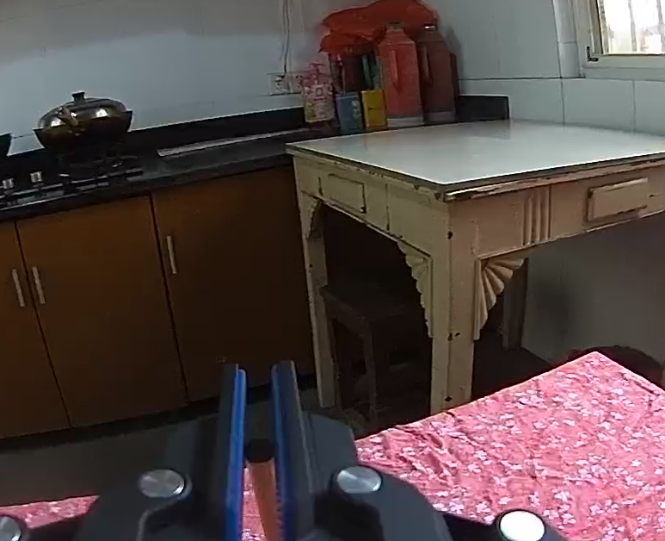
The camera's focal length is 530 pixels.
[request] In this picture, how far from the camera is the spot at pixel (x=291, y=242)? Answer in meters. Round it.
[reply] 1.5 m.
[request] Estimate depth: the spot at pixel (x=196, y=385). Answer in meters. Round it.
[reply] 1.5 m.
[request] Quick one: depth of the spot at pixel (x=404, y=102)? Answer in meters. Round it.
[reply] 1.7 m.
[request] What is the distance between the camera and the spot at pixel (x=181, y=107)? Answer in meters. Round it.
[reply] 1.8 m.
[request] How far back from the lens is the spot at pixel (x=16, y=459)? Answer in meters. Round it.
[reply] 1.3 m.
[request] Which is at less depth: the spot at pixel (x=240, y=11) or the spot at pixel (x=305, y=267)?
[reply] The spot at pixel (x=305, y=267).
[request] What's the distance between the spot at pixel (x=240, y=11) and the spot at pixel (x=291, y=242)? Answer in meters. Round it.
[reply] 1.0 m.
